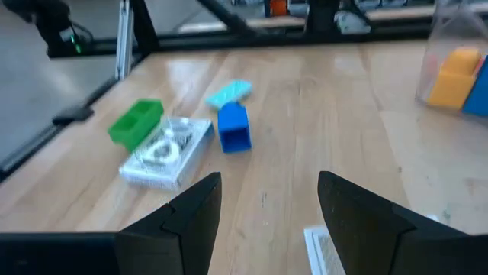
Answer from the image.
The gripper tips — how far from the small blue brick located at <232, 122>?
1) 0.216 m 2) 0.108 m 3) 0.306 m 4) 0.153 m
4) 0.153 m
